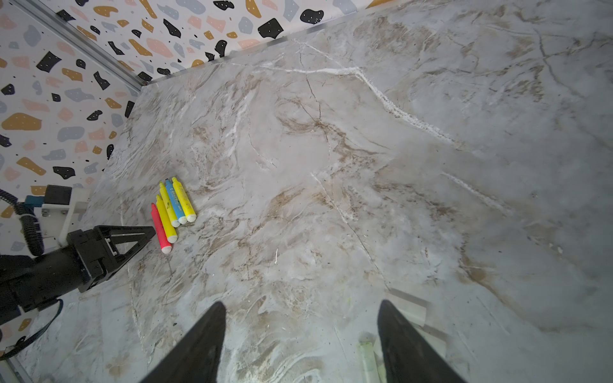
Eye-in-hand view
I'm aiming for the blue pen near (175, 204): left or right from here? Hmm, left.
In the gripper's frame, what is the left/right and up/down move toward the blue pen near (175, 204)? You'd move 22.9cm left and 11.4cm down.
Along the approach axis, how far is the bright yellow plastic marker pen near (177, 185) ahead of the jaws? 31.6cm from the fingertips.
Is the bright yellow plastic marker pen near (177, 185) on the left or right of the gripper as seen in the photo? That's left.
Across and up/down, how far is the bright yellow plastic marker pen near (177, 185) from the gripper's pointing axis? Move 23.6cm left and 9.4cm down.
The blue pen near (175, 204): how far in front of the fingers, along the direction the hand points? 28.5cm forward.
